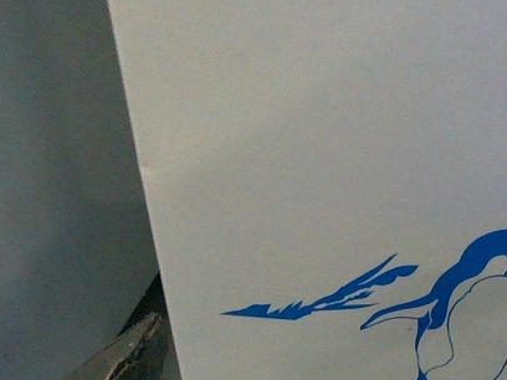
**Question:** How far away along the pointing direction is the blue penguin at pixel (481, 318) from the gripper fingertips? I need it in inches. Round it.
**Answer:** Approx. 5 in.

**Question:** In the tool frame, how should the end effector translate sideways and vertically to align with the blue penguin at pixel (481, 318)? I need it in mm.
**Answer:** It's 74 mm to the right and 95 mm down in the gripper's frame.

